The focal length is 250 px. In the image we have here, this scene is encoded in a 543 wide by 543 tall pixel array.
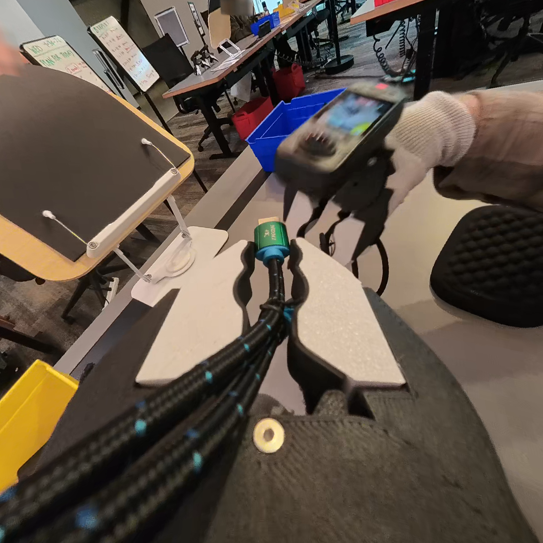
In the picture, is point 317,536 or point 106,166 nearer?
point 317,536

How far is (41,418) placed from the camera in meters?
0.377

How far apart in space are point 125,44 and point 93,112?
138.3 cm

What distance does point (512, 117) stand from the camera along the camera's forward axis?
197 millimetres

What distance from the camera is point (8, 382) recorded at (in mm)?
1653

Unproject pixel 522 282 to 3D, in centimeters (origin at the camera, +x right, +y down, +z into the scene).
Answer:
(29.4, 1.2, 29.0)

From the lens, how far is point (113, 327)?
0.520 meters

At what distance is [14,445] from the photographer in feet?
1.173

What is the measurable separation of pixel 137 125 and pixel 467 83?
267.3 cm

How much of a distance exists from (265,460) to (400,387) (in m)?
0.037

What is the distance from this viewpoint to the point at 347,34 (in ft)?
13.651

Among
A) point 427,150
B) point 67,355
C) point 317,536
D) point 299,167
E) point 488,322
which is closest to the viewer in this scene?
point 317,536

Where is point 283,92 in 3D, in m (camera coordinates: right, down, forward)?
(0.160, -2.329, 3.132)

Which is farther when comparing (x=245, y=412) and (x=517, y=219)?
(x=517, y=219)

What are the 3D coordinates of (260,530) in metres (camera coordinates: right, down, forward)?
(-0.002, 0.040, 0.040)

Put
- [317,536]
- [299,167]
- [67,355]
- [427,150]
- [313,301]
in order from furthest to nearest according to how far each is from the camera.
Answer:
[67,355] → [427,150] → [299,167] → [313,301] → [317,536]

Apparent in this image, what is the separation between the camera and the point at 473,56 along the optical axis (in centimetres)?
200.9

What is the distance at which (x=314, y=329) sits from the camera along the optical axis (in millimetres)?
77

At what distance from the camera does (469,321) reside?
30.3 centimetres

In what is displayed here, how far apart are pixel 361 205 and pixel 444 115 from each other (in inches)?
3.83

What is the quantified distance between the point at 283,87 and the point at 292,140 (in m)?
3.732

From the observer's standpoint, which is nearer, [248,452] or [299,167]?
[248,452]

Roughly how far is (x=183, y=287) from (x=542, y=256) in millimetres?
416
